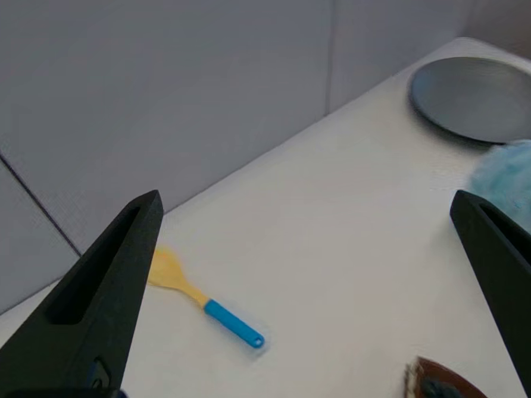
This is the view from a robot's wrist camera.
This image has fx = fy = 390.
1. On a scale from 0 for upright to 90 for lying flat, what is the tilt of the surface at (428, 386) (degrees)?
77°
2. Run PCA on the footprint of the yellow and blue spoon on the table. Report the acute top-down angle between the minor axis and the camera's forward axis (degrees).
45°
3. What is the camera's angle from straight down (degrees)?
41°
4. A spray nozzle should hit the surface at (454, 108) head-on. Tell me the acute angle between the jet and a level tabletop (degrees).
88°
